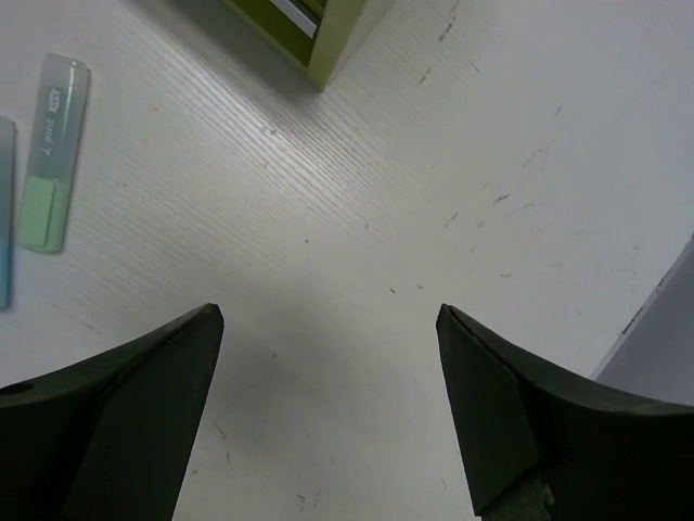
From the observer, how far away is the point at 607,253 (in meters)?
0.346

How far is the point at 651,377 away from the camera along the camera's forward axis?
1.192 feet

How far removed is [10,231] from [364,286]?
0.761ft

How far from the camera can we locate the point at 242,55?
0.897 feet

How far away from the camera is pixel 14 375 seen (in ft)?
0.906

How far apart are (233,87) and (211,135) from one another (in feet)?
0.112

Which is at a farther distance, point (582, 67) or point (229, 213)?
point (582, 67)

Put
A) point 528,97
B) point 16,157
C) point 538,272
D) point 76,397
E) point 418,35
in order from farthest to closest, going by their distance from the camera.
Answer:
point 538,272 > point 528,97 > point 418,35 > point 16,157 > point 76,397

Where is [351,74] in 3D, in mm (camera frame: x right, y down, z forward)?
(3, -131, 288)

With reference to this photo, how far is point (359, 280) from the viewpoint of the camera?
1.017 ft

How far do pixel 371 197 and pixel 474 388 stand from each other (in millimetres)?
213

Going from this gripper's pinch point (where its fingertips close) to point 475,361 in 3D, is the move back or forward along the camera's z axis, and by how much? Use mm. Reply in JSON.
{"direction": "back", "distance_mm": 44}

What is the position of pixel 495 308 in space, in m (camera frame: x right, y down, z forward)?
(0.116, 0.033, 0.334)

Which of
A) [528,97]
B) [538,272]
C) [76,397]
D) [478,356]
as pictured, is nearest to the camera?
[76,397]

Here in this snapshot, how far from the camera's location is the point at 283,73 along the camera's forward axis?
0.280 metres

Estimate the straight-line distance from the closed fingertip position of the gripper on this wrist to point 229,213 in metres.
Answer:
0.164

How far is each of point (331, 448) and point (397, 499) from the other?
0.075 m

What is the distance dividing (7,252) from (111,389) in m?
0.249

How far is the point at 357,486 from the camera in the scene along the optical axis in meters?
0.335

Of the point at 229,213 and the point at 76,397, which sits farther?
the point at 229,213

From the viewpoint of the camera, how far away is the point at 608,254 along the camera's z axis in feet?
1.135

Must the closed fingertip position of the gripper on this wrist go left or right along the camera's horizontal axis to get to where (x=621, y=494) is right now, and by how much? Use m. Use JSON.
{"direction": "right", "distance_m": 0.042}

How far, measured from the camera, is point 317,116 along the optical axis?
0.288m

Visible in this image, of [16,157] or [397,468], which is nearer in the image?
[16,157]

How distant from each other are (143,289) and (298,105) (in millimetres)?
161

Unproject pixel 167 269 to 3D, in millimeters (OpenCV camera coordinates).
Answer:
(-121, 2, 284)

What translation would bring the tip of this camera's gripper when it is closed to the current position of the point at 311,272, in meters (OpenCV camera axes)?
(-0.019, -0.012, 0.153)
